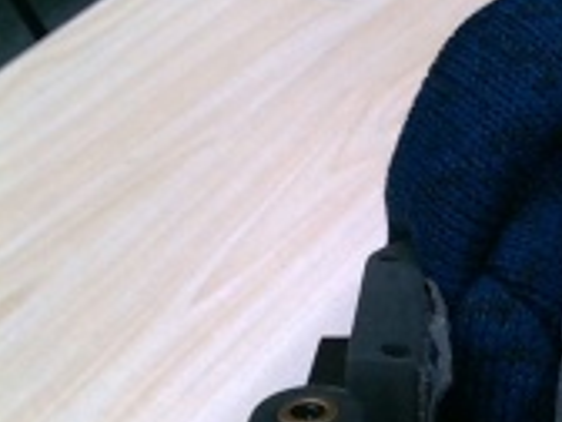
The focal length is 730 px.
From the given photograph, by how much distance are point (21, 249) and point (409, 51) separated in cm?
17.8

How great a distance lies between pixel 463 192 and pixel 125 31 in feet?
1.05

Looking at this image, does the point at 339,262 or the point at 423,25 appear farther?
the point at 423,25

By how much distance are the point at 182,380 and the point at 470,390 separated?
0.19 m

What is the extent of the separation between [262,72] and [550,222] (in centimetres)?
26.7

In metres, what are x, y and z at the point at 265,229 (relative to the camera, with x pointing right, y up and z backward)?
(-0.005, -0.007, -0.284)

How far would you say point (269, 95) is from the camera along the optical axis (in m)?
0.33

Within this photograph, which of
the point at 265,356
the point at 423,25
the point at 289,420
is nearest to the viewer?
the point at 289,420

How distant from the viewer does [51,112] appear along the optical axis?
0.35 metres

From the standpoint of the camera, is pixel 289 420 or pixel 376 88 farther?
pixel 376 88

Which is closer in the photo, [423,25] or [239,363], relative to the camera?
[239,363]

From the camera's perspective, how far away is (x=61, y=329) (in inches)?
11.02

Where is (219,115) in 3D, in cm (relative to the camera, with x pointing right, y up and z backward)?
(-2.4, 4.0, -32.7)

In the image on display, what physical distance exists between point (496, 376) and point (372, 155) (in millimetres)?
217

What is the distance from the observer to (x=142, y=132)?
0.33m

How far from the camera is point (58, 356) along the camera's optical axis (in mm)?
273

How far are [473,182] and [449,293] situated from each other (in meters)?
0.01

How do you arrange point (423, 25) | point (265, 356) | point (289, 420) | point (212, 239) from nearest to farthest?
point (289, 420)
point (265, 356)
point (212, 239)
point (423, 25)

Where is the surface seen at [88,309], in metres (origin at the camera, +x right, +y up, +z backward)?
(-0.068, -0.036, -0.282)

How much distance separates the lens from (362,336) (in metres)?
0.08

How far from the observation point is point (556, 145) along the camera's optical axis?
0.260 feet

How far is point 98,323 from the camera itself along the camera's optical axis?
27.8 cm

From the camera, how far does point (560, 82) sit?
0.08m
